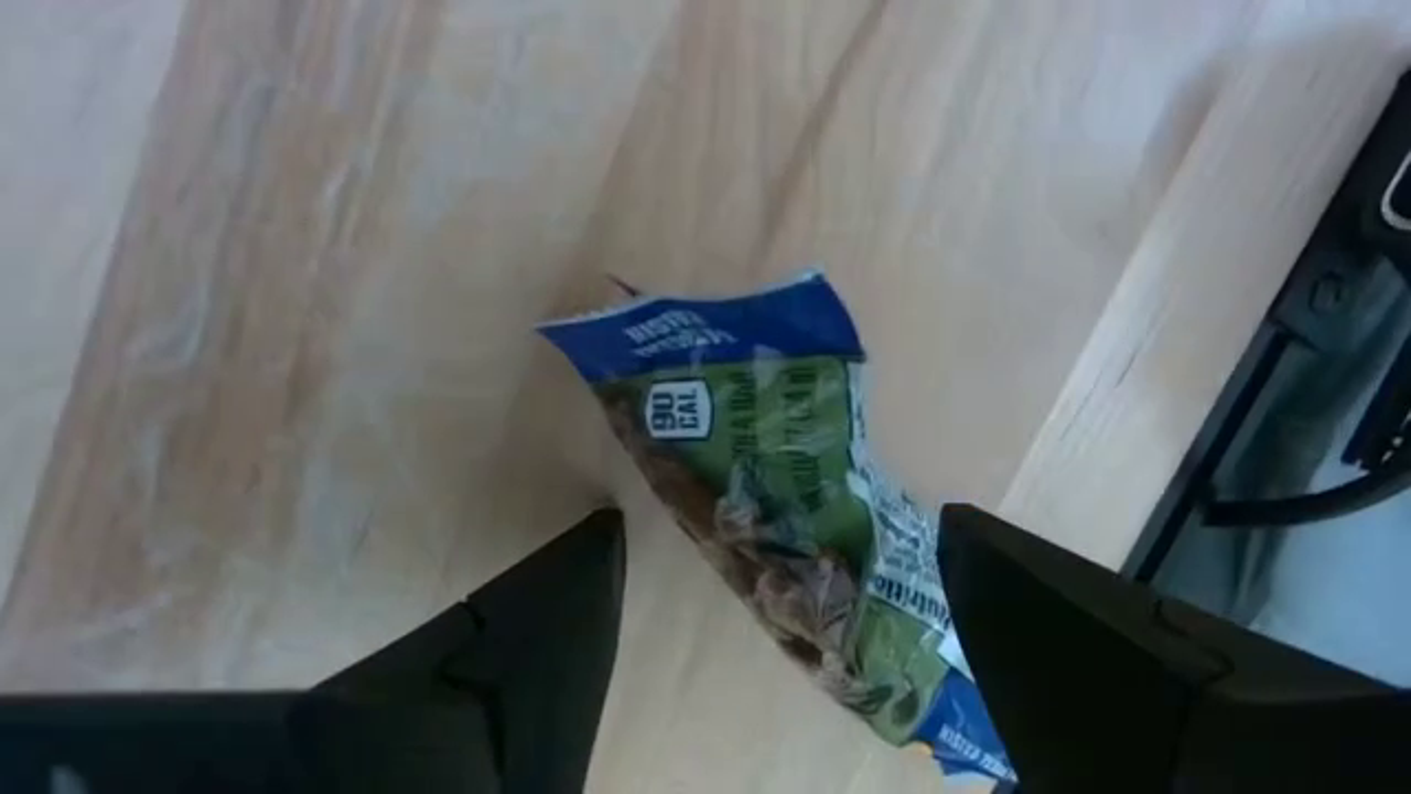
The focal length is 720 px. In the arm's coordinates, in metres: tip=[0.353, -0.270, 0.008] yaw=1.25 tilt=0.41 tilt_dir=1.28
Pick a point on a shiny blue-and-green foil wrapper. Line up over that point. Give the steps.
Shiny blue-and-green foil wrapper: at (783, 519)
Going straight down, the gripper lands at: (777, 528)
Offset right in the image ~ -0.004 m
Offset up in the image ~ 0.007 m
Image right, in the arm's axes = (cos(yaw), sin(yaw)) = (cos(1.25), sin(1.25)) = (0.315, 0.949)
Image up, in the arm's axes = (-sin(yaw), cos(yaw)) = (-0.949, 0.315)
Move = offset right * image right + offset up * image up = -0.004 * (0.315, 0.949) + 0.007 * (-0.949, 0.315) = (-0.008, -0.002) m
Goal = tip + move = (0.353, -0.270) + (-0.008, -0.002) = (0.345, -0.272) m
Distance to move = sqrt((-0.008)**2 + (-0.002)**2) = 0.008 m
Lined up to begin with (within 0.02 m)? 0.008 < 0.02, so yes
